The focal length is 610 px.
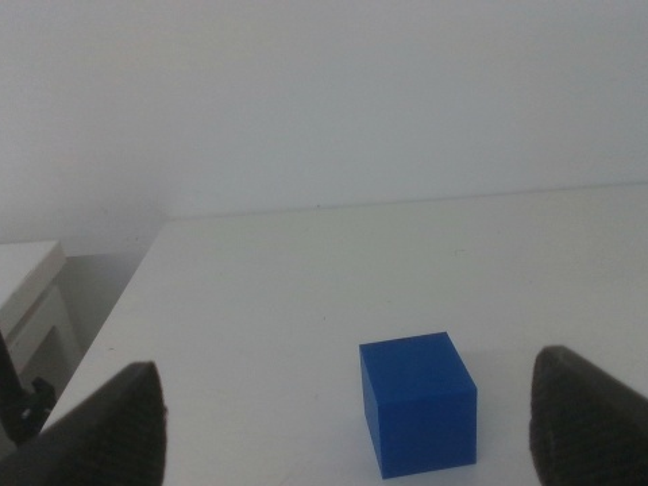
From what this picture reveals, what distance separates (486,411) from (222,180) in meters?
0.393

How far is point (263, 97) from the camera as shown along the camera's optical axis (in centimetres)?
60.5

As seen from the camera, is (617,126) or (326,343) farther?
(617,126)

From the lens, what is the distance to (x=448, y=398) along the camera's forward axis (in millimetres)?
290

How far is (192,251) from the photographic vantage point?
598mm

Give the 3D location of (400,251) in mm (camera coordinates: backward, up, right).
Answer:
(-549, -8, 69)

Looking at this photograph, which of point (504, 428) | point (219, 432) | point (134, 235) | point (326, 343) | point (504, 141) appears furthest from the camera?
point (134, 235)

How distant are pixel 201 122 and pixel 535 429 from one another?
0.553 metres

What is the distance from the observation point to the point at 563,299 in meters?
0.450

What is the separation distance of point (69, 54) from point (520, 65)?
1.410 ft

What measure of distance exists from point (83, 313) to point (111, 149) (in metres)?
0.217

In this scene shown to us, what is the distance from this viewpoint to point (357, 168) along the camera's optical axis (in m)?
0.634

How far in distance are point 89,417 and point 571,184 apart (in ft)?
2.028

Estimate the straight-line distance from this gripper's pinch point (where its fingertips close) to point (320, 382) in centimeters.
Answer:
28.3

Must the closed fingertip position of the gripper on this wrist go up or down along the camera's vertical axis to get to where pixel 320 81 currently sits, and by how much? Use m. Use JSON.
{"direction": "up", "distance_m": 0.186}

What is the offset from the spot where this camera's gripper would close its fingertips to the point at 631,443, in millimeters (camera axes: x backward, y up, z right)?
(37, 2, 35)

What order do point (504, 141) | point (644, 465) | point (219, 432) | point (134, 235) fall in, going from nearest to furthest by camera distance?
point (644, 465) < point (219, 432) < point (504, 141) < point (134, 235)

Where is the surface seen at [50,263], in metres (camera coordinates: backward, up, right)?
(-0.629, -0.021, -0.277)

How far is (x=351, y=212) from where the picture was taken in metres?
0.643

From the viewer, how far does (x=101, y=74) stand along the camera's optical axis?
1.972 ft

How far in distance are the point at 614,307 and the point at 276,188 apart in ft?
1.158

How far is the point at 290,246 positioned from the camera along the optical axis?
58.3 cm

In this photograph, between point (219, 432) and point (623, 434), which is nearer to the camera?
point (623, 434)

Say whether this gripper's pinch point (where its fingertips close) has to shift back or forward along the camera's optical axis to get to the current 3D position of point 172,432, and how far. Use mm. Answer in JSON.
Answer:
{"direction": "forward", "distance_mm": 249}

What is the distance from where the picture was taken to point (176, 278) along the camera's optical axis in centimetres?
54.7

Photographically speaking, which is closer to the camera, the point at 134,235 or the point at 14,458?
the point at 14,458

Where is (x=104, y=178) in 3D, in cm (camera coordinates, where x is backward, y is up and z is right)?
(-65.4, 6.8, -23.1)
